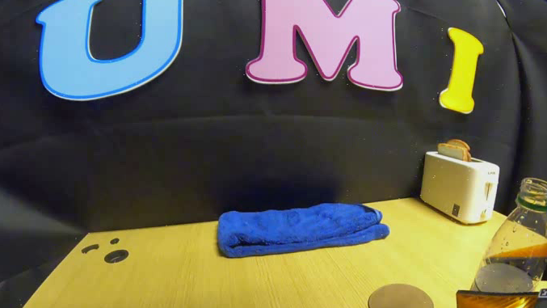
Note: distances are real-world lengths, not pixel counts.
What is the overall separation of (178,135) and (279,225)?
1.005 ft

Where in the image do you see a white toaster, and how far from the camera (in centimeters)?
(458, 187), 52.2 centimeters

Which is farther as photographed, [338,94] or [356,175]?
[356,175]

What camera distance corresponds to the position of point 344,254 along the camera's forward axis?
0.441 meters

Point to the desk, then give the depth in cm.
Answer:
[158, 304], 29.4 cm

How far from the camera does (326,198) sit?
0.628 metres

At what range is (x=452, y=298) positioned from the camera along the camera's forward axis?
0.856ft

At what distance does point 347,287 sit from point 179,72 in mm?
509

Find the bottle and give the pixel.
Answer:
(515, 239)

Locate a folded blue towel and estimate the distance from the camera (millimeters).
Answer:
[301, 228], 539 millimeters

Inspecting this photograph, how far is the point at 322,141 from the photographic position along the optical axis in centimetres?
57.2

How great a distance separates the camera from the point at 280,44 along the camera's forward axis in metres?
0.478

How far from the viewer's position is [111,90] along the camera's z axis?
0.415m

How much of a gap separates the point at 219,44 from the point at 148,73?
14.4 cm

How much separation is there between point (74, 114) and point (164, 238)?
1.230 ft

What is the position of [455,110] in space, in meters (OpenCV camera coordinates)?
(0.517, -0.180, 0.616)

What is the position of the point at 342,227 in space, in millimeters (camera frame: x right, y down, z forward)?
(145, 169, 514)

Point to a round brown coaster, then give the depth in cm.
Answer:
(401,305), 27.0 cm

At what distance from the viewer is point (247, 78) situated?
0.492 m

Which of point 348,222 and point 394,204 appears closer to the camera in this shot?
point 348,222

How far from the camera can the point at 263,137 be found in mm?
541

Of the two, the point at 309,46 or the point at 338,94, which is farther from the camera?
the point at 338,94
